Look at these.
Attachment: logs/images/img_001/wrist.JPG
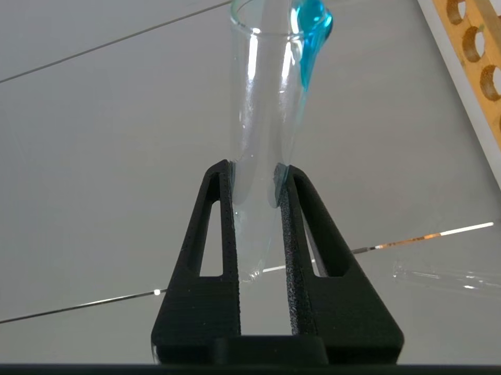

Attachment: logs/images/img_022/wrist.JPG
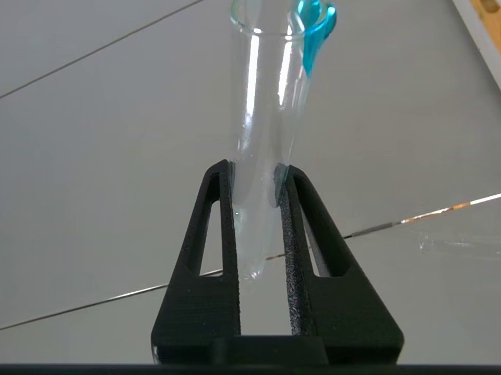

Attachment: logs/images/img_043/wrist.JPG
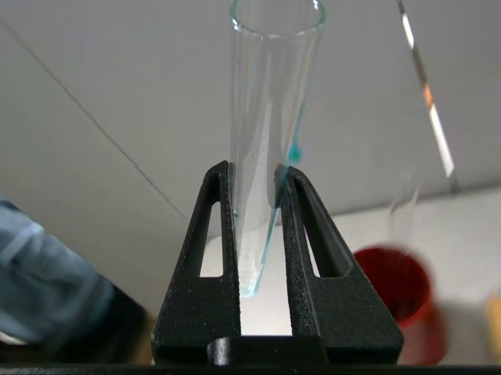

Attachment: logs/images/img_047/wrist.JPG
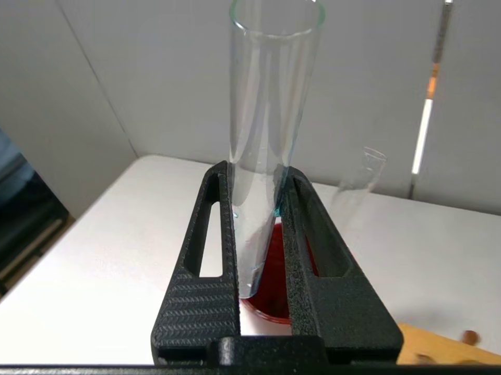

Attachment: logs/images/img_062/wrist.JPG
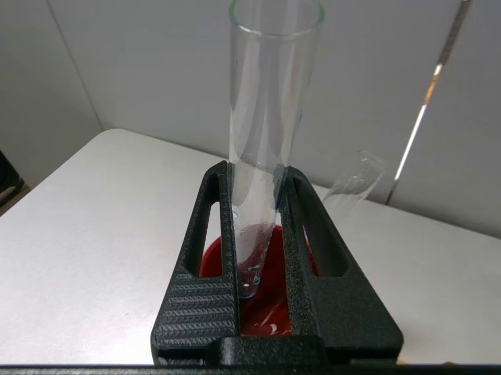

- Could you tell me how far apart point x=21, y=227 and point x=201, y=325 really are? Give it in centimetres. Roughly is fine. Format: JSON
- {"value_cm": 39}
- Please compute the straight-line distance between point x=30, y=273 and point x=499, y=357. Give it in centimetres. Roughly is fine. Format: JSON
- {"value_cm": 41}
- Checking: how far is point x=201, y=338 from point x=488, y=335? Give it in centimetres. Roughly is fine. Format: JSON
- {"value_cm": 30}
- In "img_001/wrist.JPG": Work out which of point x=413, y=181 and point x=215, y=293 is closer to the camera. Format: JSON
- {"value": "point x=215, y=293"}
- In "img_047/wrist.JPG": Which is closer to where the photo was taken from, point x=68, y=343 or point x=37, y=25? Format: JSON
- {"value": "point x=68, y=343"}
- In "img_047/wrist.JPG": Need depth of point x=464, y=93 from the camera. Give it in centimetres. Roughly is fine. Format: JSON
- {"value_cm": 29}
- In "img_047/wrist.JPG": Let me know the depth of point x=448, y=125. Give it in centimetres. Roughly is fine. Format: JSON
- {"value_cm": 32}
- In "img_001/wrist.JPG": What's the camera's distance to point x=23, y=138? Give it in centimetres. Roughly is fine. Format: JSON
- {"value_cm": 49}
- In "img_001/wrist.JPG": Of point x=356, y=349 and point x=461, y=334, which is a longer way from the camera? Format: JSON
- {"value": "point x=461, y=334"}
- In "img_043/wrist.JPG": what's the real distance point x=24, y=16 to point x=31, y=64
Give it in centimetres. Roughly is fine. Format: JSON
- {"value_cm": 7}
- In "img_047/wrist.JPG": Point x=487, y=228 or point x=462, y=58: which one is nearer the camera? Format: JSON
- {"value": "point x=462, y=58"}
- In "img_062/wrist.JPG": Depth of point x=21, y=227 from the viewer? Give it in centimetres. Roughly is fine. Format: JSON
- {"value_cm": 36}
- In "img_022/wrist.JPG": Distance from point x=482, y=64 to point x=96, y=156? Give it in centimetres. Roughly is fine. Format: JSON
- {"value_cm": 52}
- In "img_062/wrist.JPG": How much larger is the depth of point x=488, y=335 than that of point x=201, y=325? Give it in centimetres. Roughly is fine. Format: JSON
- {"value_cm": 20}
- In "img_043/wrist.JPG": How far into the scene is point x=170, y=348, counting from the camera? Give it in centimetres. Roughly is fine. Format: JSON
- {"value_cm": 7}
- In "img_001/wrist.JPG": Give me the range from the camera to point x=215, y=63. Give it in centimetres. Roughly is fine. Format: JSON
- {"value_cm": 48}
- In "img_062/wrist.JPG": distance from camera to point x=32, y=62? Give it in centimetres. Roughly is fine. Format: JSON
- {"value_cm": 47}
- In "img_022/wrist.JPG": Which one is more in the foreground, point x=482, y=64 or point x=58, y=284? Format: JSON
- {"value": "point x=482, y=64"}
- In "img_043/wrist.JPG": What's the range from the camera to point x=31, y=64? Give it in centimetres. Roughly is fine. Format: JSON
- {"value_cm": 45}
